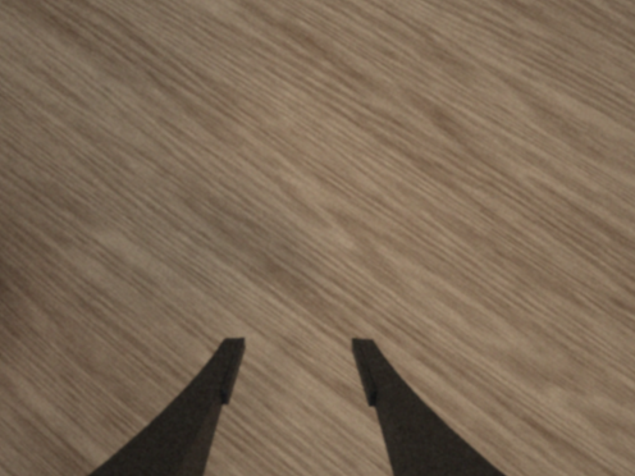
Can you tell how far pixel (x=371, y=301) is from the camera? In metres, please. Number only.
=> 0.200
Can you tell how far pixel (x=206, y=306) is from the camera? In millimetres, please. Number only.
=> 203
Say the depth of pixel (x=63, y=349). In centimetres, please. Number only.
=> 20.5
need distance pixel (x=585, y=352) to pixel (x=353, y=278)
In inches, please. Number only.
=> 4.7
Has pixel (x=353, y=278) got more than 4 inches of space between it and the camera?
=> yes
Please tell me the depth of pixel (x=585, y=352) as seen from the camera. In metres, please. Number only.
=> 0.196
